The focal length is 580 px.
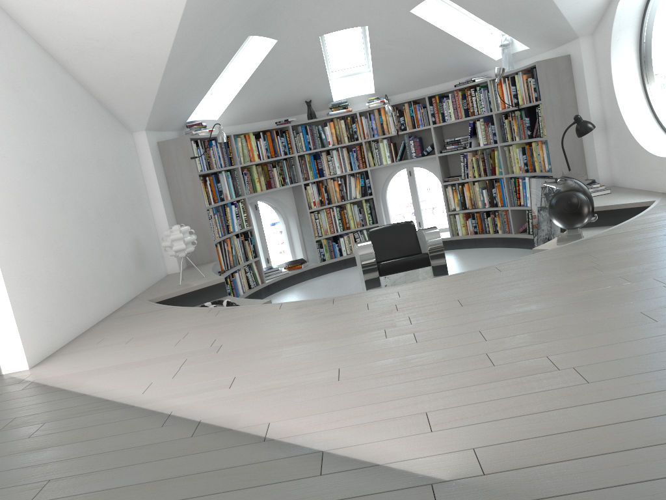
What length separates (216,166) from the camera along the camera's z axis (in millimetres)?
6671

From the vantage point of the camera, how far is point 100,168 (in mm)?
4883

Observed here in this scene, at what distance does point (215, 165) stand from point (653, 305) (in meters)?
5.15

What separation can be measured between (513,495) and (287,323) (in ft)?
6.48

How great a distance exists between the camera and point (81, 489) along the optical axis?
1.82m

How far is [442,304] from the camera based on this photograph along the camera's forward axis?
299cm

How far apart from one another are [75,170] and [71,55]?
895 mm

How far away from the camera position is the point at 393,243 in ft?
19.7

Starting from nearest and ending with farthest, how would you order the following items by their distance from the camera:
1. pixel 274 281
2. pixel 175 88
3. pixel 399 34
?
pixel 175 88
pixel 399 34
pixel 274 281

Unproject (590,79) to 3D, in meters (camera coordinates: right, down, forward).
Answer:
(2.50, -1.48, 5.58)

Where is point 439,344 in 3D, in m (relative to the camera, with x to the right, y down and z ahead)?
(0.45, 0.47, 2.43)

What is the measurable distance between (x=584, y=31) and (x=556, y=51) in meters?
0.65

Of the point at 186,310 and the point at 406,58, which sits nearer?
the point at 186,310

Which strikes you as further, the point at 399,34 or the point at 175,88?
the point at 399,34

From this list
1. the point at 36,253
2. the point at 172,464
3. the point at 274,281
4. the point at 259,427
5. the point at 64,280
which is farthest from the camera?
the point at 274,281

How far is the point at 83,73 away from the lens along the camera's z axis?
4709 mm

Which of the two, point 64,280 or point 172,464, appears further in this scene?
point 64,280

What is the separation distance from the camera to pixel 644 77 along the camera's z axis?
5261 millimetres

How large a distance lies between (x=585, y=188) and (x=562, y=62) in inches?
80.5

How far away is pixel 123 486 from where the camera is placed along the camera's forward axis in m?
1.79

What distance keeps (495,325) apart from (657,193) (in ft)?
10.4

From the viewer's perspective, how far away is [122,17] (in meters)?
4.17

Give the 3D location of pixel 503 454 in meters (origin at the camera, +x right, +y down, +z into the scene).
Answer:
(0.46, 0.59, 1.54)
